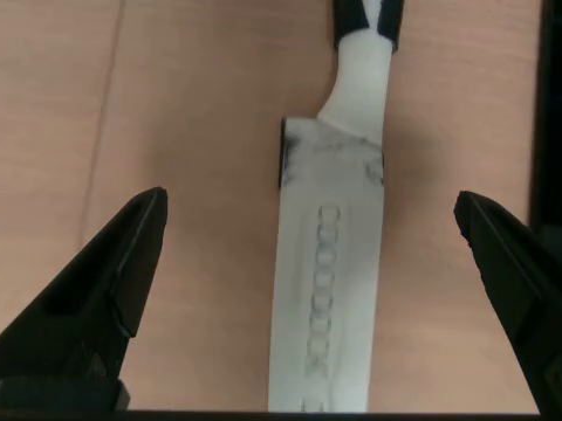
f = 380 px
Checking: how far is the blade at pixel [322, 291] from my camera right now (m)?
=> Approx. 0.170 meters.
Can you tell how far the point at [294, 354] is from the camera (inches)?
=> Approx. 6.6 inches.
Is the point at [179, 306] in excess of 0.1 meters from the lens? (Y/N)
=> Y.
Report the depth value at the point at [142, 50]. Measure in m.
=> Approx. 0.193 meters.
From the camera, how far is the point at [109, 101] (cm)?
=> Approx. 19.0 centimeters.
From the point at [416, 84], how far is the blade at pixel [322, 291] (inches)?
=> Approx. 4.5 inches.
